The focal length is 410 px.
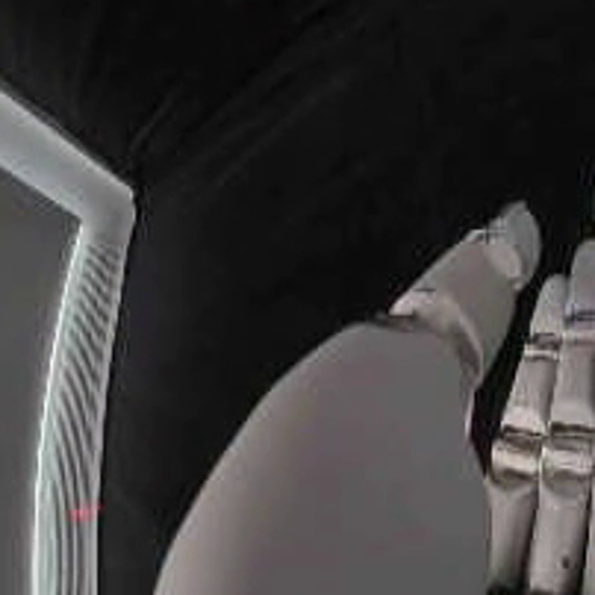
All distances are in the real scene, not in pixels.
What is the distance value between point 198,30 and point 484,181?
1.17 m

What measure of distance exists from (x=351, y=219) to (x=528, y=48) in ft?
1.48

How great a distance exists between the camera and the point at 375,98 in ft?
2.95

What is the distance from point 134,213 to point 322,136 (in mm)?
1337

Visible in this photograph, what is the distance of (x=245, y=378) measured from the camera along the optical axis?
38.94 inches

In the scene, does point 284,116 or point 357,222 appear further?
point 284,116

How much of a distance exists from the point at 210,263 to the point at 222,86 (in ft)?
2.06

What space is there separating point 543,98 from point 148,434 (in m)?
1.37

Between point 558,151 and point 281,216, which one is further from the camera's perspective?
point 281,216

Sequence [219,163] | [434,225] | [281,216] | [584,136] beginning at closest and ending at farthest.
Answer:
[584,136], [434,225], [281,216], [219,163]

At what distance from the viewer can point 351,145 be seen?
2.992 ft

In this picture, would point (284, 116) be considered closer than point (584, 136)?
No

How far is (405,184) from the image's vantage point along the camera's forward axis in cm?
76.5

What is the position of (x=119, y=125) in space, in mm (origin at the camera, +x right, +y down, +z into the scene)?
(-811, -601, 1719)

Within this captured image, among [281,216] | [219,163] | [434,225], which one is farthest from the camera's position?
[219,163]

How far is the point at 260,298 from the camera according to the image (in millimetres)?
1016

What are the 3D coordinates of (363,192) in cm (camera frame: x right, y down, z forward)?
(13.3, -17.7, 84.2)

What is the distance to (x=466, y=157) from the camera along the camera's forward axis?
0.67 meters

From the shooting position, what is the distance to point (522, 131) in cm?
60.0

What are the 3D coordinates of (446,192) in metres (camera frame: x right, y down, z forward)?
(0.259, -0.157, 0.687)

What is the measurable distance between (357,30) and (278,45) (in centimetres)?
41.1

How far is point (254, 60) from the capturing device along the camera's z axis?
4.703ft

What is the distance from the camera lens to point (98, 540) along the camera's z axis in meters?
1.58
